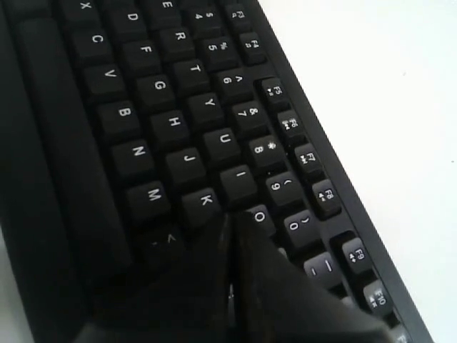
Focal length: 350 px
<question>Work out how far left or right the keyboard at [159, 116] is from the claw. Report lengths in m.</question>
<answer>left 0.031</answer>
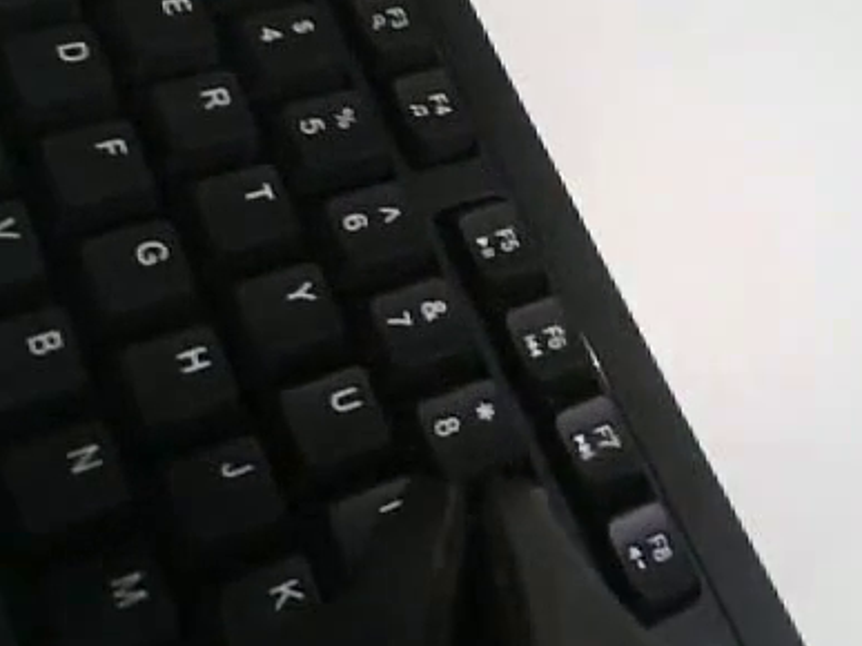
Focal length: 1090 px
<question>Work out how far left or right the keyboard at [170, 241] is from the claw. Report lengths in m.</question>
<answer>left 0.046</answer>
